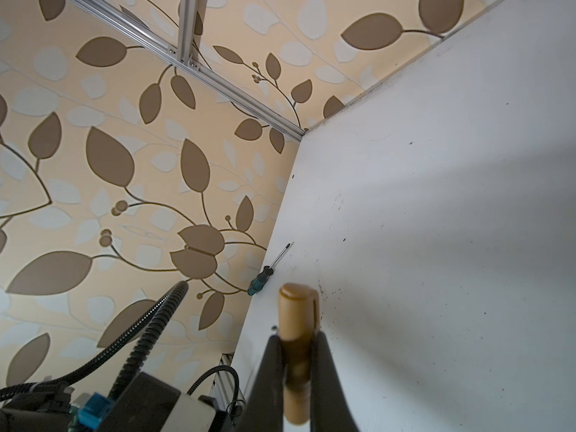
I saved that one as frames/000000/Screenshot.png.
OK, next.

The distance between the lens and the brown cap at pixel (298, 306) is eighty-three millimetres.
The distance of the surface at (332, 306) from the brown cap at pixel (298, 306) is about three hundred fifty-six millimetres.
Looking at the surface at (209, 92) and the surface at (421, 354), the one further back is the surface at (209, 92).
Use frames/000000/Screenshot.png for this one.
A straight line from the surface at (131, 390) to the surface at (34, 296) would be six hundred ninety-one millimetres long.
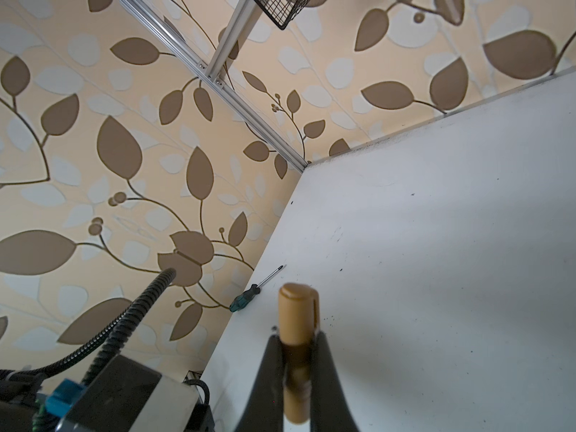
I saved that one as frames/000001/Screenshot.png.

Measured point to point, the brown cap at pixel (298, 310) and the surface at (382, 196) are four hundred sixty millimetres apart.
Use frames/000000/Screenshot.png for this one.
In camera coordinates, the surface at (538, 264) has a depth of two hundred four millimetres.
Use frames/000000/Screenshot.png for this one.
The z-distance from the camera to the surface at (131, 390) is one hundred twenty-three millimetres.
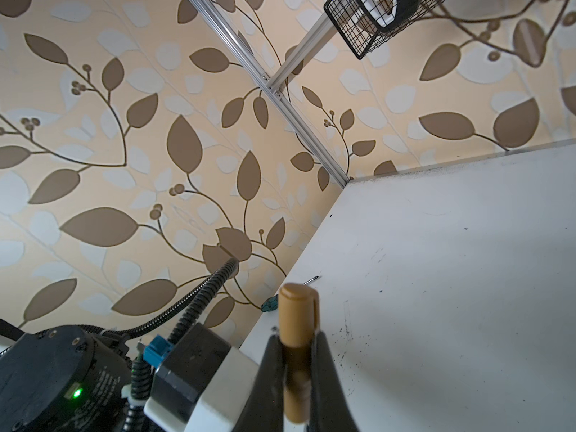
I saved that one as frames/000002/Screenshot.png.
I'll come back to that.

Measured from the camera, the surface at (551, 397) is two hundred forty-three millimetres away.
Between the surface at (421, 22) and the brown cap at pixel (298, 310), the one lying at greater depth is the surface at (421, 22).
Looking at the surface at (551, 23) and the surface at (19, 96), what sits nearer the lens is the surface at (551, 23).
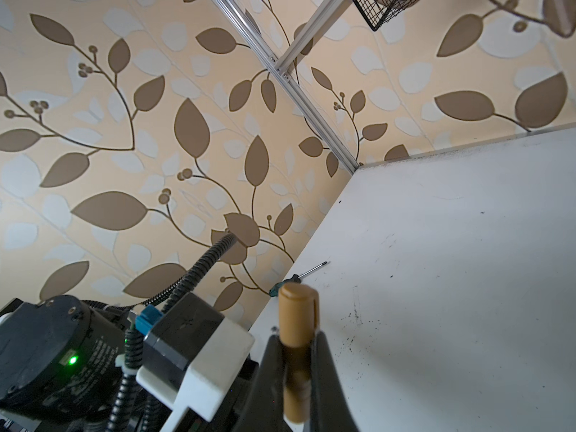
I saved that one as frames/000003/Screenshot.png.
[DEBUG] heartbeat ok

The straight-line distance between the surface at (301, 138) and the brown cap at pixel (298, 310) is eight hundred twenty-six millimetres.
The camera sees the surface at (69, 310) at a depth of one hundred sixty-three millimetres.
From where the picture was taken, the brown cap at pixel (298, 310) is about eighty-two millimetres away.
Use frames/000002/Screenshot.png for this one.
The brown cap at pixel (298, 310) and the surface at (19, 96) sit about eight hundred twenty-seven millimetres from each other.
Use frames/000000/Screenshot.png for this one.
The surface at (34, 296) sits five hundred eighty-two millimetres from the camera.
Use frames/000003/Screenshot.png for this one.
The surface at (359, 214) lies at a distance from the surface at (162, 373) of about six hundred twenty-three millimetres.
